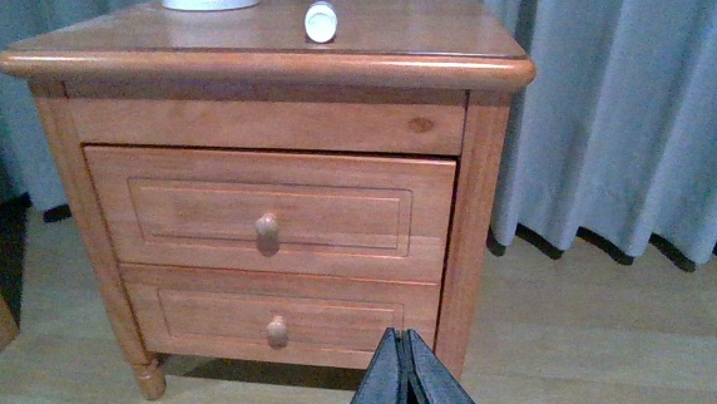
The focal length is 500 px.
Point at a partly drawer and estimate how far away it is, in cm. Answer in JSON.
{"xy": [218, 116], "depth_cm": 47.8}
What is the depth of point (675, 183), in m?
0.95
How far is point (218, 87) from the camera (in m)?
0.46
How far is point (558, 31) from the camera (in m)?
0.82
